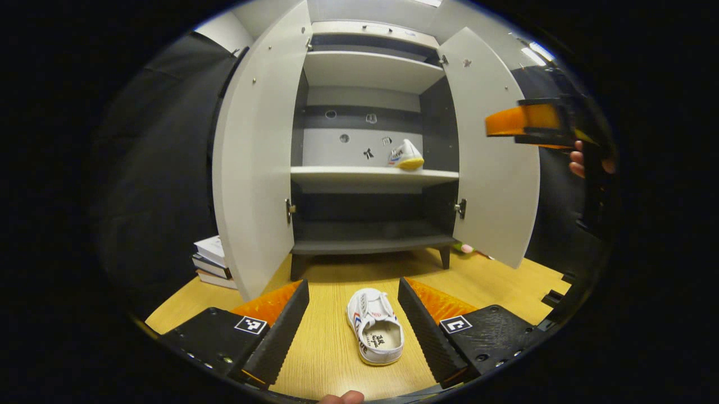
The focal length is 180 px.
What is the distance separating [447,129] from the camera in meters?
0.46

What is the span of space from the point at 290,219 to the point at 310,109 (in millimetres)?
470

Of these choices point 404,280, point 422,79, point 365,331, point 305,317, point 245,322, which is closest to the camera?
point 245,322

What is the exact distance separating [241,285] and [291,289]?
98 mm

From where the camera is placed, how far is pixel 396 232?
0.51m

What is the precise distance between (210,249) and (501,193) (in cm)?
69.0

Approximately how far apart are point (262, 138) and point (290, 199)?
0.20m

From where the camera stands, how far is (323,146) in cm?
60.4

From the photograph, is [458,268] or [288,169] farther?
[458,268]

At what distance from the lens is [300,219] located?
547 millimetres

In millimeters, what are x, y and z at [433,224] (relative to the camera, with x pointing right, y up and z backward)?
(251, -77, -561)

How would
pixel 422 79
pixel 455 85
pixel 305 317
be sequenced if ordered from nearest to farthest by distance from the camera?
pixel 305 317 < pixel 455 85 < pixel 422 79

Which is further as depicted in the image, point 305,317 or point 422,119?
point 422,119

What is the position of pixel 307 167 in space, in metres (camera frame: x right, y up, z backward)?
(-0.107, 0.088, -0.361)

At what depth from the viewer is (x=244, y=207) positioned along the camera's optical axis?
7.47 inches

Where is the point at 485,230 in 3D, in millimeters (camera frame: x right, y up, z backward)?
(280, -66, -319)

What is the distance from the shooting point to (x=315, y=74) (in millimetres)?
458

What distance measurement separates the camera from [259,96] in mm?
186

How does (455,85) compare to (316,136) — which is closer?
(455,85)

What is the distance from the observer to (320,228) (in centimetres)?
54.7

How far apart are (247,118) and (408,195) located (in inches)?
23.85

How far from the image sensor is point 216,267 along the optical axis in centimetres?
33.9

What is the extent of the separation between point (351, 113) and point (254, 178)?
0.52 meters
